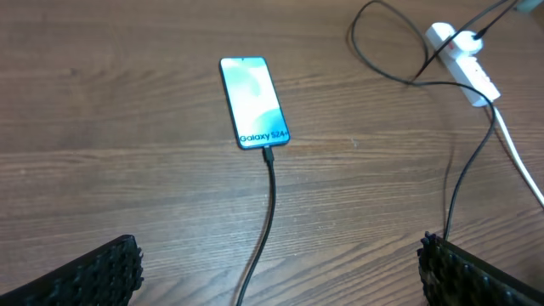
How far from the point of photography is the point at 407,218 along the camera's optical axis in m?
0.397

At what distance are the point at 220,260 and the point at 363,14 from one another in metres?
0.564

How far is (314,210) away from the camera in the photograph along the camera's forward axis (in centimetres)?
36.6

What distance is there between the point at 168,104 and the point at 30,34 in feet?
0.691

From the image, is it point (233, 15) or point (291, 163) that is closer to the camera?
point (291, 163)

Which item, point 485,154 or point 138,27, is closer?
point 138,27

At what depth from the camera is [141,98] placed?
0.374 metres

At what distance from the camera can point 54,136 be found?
1.064 ft

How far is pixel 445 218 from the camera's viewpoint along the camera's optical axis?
413mm

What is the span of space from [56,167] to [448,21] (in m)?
0.837

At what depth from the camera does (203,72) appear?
1.373ft

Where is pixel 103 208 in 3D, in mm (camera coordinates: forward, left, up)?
(304, 188, -61)

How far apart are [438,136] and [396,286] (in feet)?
0.910

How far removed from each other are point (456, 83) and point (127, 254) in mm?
624

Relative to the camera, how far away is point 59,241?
281 millimetres

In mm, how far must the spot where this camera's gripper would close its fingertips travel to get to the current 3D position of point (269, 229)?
243

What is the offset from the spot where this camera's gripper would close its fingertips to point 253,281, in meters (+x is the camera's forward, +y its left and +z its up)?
(0.215, 0.020, -0.111)

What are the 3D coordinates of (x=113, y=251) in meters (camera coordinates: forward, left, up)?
(0.080, 0.046, -0.029)

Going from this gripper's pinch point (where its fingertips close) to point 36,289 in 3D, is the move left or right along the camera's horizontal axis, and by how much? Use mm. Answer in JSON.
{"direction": "left", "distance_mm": 50}

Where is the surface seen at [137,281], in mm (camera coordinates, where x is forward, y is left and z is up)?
(95, 47, -44)

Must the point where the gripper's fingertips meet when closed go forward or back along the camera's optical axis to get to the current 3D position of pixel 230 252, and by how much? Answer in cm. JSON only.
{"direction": "forward", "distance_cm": 22.2}

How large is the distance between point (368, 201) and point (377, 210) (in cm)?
1.8

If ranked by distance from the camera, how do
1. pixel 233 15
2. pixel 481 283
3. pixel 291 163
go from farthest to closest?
pixel 233 15 → pixel 291 163 → pixel 481 283

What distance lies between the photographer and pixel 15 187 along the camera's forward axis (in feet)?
0.958

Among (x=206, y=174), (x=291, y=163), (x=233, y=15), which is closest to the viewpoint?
(x=206, y=174)

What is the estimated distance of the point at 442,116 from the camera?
512mm

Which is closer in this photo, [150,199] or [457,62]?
[150,199]
